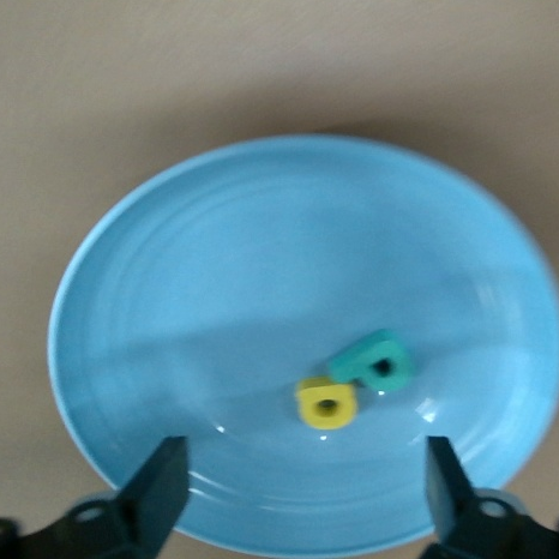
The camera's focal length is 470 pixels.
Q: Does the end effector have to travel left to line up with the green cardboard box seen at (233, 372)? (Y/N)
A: I don't see the green cardboard box anywhere in the frame.
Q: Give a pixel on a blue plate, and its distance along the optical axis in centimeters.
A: (251, 248), 17.5 cm
